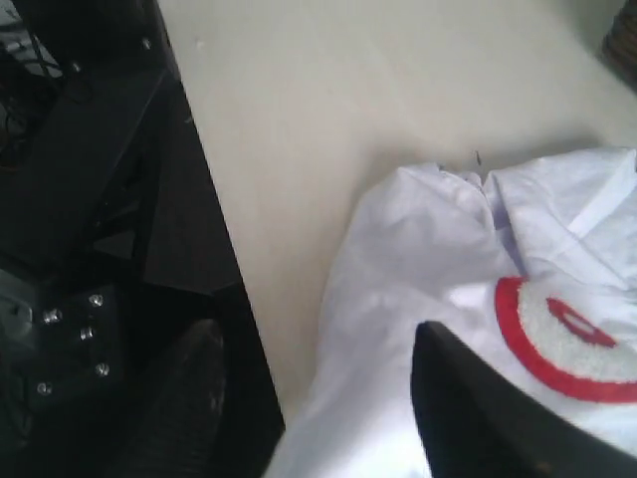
To be in line with the T-shirt at pixel (428, 249), the fingertips should slide 8 centimeters to the right.
Along where the gripper points, the separation between its tips and the T-shirt at pixel (428, 249) is 20 centimeters.
